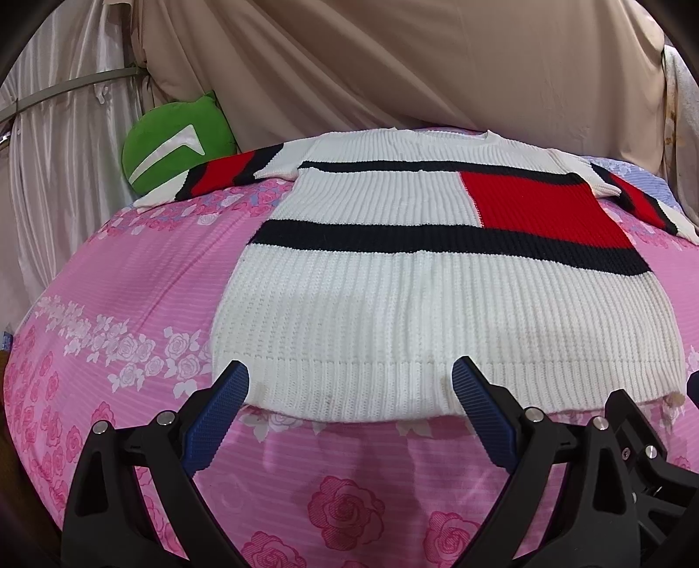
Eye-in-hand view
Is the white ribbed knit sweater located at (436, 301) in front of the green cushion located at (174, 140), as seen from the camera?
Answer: Yes
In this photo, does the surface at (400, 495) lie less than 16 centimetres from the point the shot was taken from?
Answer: Yes
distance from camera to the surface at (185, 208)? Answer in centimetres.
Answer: 39.0 centimetres
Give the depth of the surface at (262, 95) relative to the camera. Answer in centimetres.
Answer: 51.8 centimetres
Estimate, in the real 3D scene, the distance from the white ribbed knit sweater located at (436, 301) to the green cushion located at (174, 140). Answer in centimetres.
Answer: 74.4 centimetres
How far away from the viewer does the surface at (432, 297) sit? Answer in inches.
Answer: 6.3 inches
